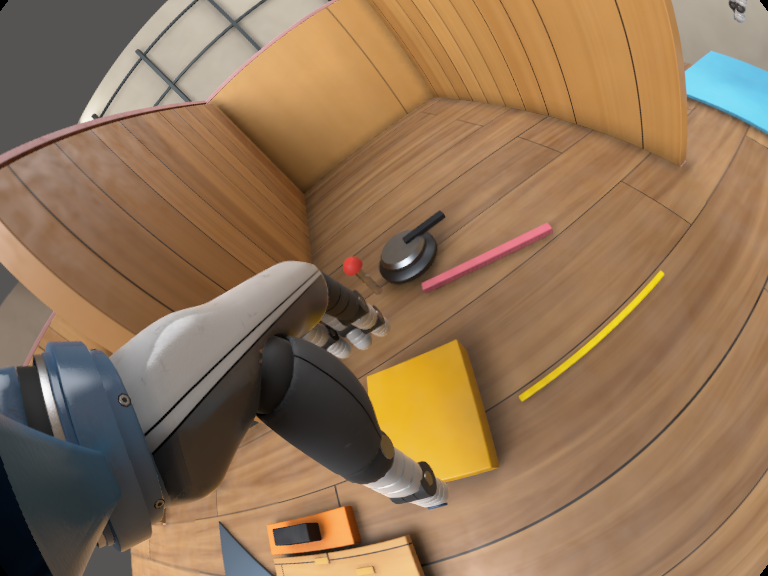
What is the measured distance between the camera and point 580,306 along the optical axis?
0.261m

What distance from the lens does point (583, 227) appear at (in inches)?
12.02

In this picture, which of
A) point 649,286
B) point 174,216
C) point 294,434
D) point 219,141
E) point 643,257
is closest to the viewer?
point 294,434

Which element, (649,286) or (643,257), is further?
(643,257)

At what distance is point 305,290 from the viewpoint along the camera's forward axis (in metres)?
0.139

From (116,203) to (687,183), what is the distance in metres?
0.729

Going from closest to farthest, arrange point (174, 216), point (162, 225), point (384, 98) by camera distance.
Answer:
1. point (162, 225)
2. point (174, 216)
3. point (384, 98)

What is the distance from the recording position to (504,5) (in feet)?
0.982

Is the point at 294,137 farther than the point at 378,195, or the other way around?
the point at 294,137

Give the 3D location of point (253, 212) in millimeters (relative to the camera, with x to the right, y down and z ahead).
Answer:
(-267, -154, 527)

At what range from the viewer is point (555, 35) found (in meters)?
0.275

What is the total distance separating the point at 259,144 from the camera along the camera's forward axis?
34.09 inches

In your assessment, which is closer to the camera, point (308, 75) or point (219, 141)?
point (219, 141)

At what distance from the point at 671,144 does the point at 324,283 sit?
507 mm

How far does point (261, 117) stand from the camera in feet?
2.650

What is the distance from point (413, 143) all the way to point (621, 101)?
56.6 centimetres

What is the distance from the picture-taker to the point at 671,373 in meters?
0.162

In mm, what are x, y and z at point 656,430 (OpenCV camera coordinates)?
(243, 127, 147)

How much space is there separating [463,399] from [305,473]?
0.846 ft

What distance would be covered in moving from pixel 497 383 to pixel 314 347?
0.235 metres

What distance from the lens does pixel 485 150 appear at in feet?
1.719

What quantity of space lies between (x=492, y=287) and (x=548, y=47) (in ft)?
1.467

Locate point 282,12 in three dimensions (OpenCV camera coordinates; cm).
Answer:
(-79.6, -216.1, 138.5)
